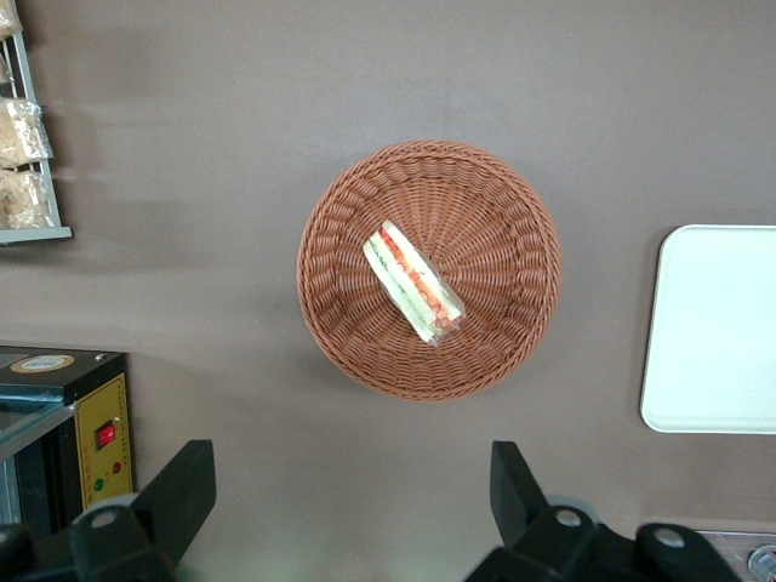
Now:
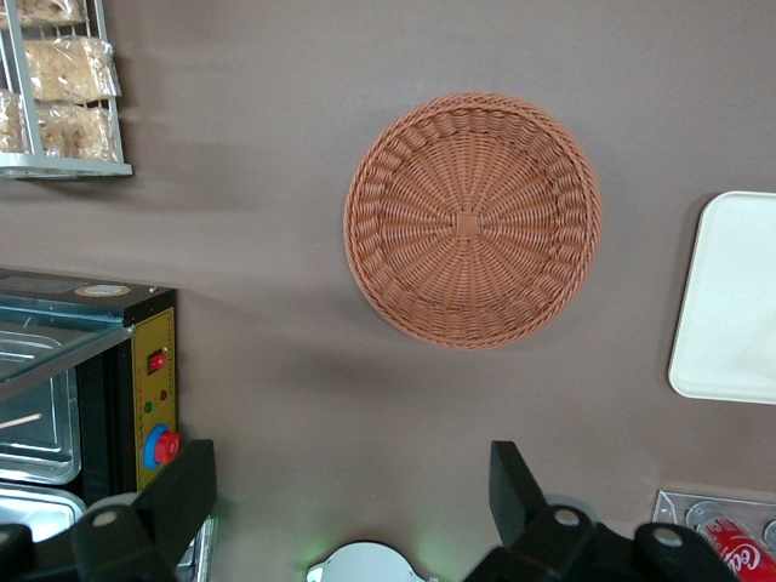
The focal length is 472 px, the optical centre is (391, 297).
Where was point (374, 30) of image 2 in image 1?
[317, 79]
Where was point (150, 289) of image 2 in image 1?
[97, 356]
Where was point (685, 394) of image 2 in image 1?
[659, 429]
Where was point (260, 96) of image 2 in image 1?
[203, 150]
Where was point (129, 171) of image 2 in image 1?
[67, 234]
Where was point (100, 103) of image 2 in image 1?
[31, 166]
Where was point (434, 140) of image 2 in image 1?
[386, 187]
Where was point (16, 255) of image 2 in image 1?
out of view
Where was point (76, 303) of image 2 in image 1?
[11, 383]
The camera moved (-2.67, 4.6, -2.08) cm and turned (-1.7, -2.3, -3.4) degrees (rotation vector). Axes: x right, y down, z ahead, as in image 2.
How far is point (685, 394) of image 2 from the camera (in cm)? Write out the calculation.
Same point in image 1: (659, 429)
Lens distortion: small
Corrected for the turn = (659, 429) rotated by (1.7, 2.3, 3.4) degrees = (674, 433)
Shift in y = 433 - 394 = 39 px
Pixels from centre = 433 - 297 = 136 px
Depth = (focal length * move down - pixels from centre * move ahead) / shift = (472 * 4.6 - 136 * (-2.08)) / 39 = (2171.2 - (-282.88)) / 39 = 2454.08 / 39 = 62.9 cm
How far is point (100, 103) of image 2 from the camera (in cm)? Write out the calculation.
Same point in image 1: (31, 166)
Lens distortion: small
Corrected for the turn = (31, 166) rotated by (1.7, 2.3, 3.4) degrees = (66, 135)
Shift in x = 66 - 100 = -34 px
Pixels from centre = 66 - 391 = -325 px
Depth = (focal length * move right - pixels from centre * move ahead) / shift = (472 * (-2.67) - (-325) * (-2.08)) / (-34) = (-1260.24 - 676) / (-34) = -1936.24 / (-34) = 56.9 cm
